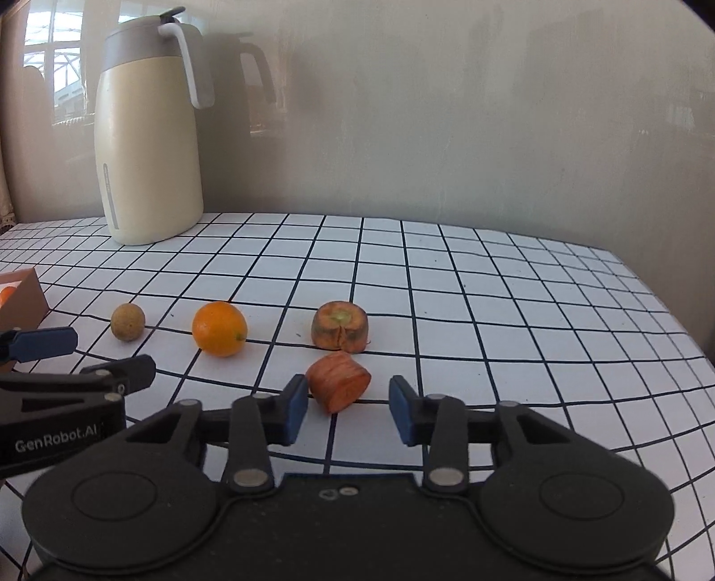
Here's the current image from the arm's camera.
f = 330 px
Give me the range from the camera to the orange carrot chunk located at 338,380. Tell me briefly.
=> Looks like 15.7cm.
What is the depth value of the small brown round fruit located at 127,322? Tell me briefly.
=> About 19.3cm from the camera.
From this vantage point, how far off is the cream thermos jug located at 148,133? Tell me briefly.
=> About 26.9cm.
